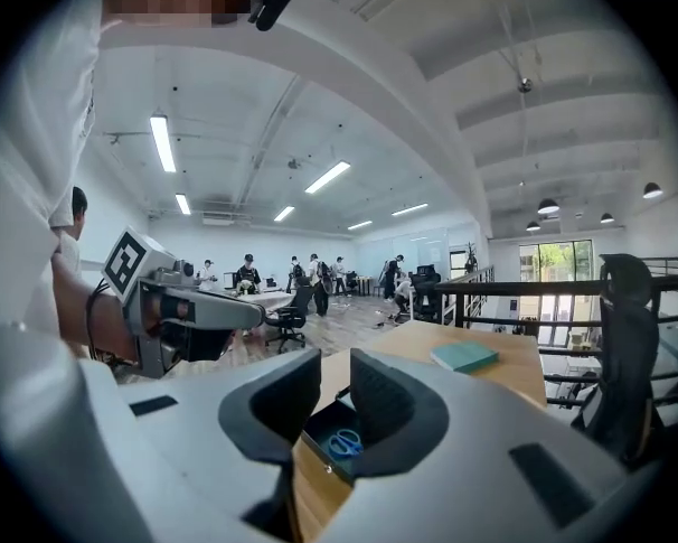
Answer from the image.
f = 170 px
how much further back is point x=365, y=218 compared to point x=440, y=199
In m, please. -> 1.14
How far apart are point x=440, y=199 and point x=365, y=218 in real space, point to point? In m, please. -> 2.57
Between point x=346, y=406 and point x=378, y=151, how far is it? In m, please. -> 3.99
How far is point x=453, y=249 from me, looking through this camera? In m, please. -> 4.66
I want to know how far point x=443, y=335 is from point x=298, y=184. In m, please. -> 4.48
I want to know how far point x=346, y=406 is from the camera. In m, please. -> 0.35
Which object, point x=298, y=184 or point x=378, y=151, has more distance to the camera? -> point x=298, y=184
